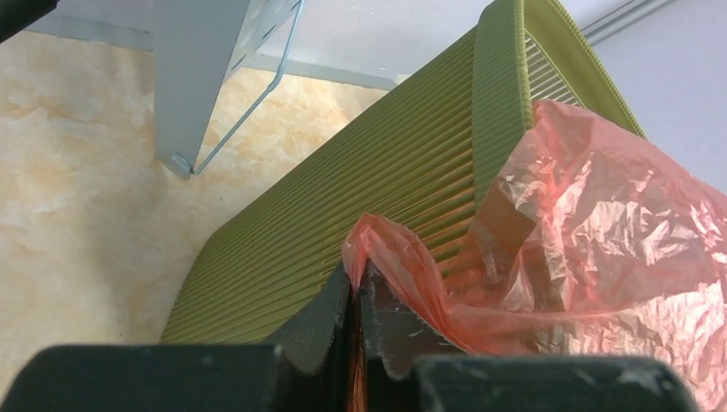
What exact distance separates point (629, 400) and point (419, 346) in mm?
49

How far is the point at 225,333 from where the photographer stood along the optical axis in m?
0.254

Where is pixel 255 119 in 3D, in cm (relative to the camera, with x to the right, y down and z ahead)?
(-11.3, -9.0, 46.6)

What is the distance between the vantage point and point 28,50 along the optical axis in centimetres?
32.5

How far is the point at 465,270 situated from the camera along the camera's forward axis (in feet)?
0.460

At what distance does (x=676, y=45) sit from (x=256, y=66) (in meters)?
0.706

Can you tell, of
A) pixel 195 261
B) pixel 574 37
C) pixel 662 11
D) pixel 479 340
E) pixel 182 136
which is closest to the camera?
pixel 479 340

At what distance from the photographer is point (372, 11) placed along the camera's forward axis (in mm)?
548

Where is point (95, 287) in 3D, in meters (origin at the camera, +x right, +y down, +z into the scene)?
(-0.186, 0.057, 0.302)

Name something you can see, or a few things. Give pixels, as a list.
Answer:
- film (623, 252)

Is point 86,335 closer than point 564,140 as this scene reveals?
No

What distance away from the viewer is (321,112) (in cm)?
54.9

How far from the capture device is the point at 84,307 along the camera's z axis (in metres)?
0.294

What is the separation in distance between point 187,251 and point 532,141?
29.7cm

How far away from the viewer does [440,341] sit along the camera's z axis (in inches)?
3.11

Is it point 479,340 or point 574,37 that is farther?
point 574,37

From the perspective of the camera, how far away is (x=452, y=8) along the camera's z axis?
599 millimetres

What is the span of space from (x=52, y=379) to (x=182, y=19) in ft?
0.546
